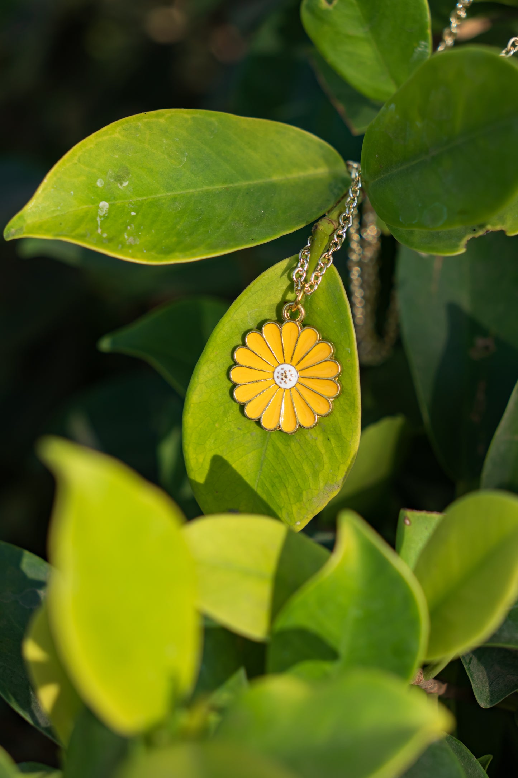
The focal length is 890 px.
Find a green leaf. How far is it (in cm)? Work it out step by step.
Location: (118, 587)
Edge pixels: (90, 450), (146, 727)
Apparent span = √((146 - 90)² + (727 - 450)²) = 283 px
Real span ≈ 4.0 cm
Depth = focal length × real span / apparent span = 890 × 4.0 / 283 = 12.6 cm
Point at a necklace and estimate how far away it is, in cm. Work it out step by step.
Location: (293, 349)
Edge pixels: (267, 429), (353, 163)
Apparent span = √((353 - 267)² + (429 - 163)²) = 280 px
Real span ≈ 5.9 cm
Depth = focal length × real span / apparent span = 890 × 5.9 / 280 = 18.8 cm
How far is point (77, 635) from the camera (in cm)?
12.4
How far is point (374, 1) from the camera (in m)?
0.20
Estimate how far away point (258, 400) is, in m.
0.19
